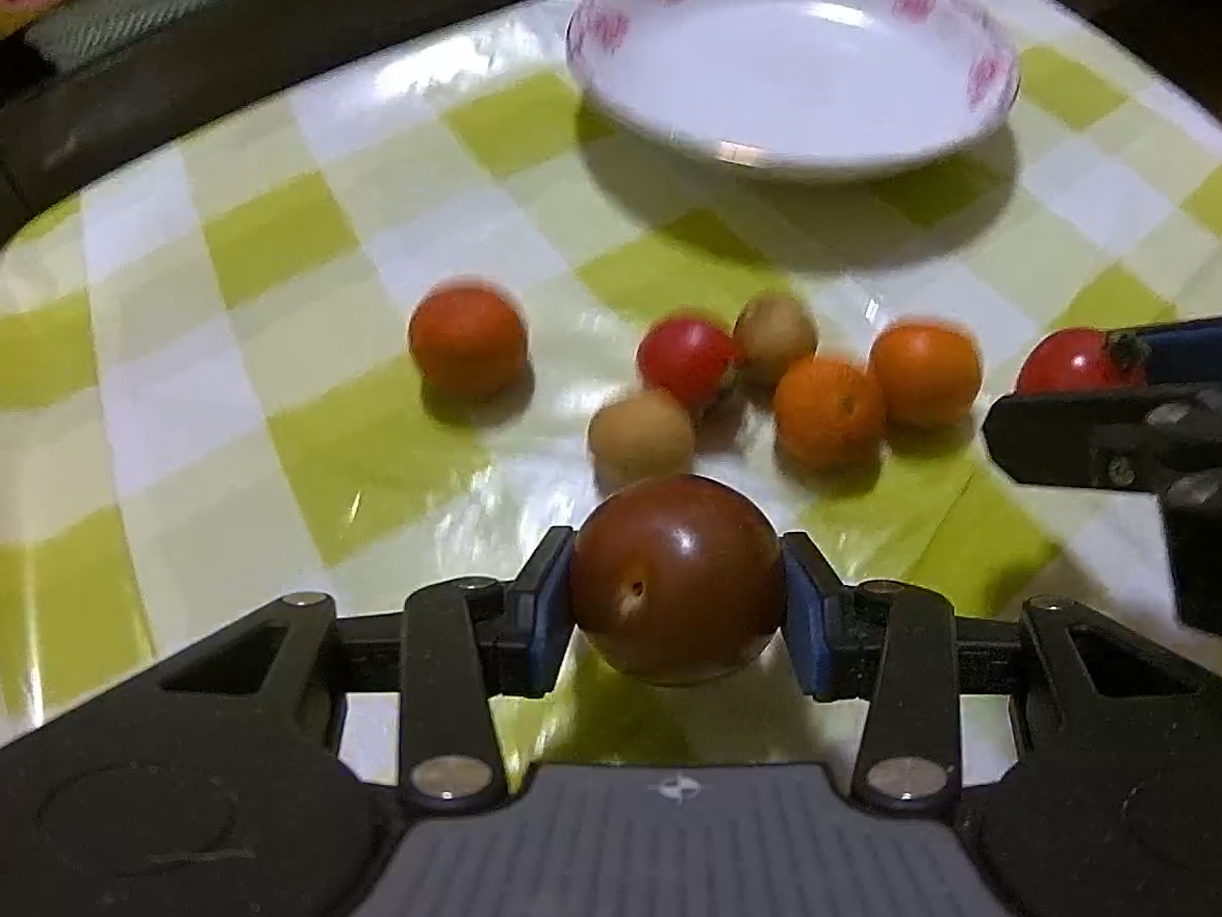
> Edge to edge, how wide is the red cherry tomato at pixel (685, 355)?
[A] 25 millimeters
[B] 47 millimeters
[A]
> Compare the white flowered plate at pixel (795, 59) with the small tan fruit at pixel (772, 327): which one is closer to the camera?
[A] the small tan fruit
[B] the white flowered plate
[A]
> Compute the depth of the red cherry tomato at pixel (685, 355) in camera coordinates.
[A] 202 millimeters
[B] 120 millimeters
[A]
